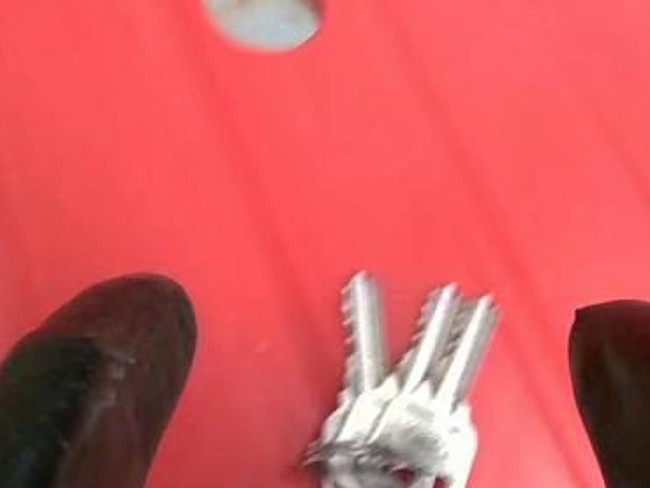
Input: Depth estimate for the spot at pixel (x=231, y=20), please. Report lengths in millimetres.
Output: 173 mm
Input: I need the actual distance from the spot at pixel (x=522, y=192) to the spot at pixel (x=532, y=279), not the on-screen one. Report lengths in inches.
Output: 1 in
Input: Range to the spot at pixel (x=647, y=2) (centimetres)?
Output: 21 cm
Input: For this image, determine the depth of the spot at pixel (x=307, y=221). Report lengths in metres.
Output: 0.15 m
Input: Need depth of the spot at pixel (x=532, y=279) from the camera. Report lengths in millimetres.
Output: 159 mm
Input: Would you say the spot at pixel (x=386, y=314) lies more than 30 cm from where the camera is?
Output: no
